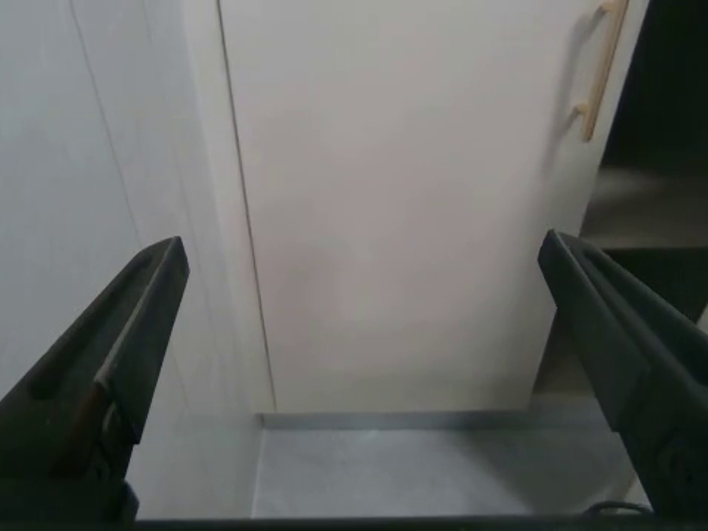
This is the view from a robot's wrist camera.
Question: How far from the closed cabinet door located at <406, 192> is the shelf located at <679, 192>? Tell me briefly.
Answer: Best guess: 329 millimeters.

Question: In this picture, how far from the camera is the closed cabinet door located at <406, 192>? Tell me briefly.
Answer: It's about 552 millimeters away.

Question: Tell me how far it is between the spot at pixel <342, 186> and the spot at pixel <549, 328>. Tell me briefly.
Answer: I'd say 362 millimeters.

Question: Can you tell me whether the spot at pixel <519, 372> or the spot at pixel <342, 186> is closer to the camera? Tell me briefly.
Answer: The nearer one is the spot at pixel <342, 186>.

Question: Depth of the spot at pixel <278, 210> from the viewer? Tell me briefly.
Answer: Around 556 millimeters.

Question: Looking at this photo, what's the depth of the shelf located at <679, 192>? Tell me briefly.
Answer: Looks like 586 millimeters.

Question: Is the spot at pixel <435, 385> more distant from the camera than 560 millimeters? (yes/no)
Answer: yes

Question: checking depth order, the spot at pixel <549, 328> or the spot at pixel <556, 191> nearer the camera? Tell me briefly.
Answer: Going with the spot at pixel <556, 191>.

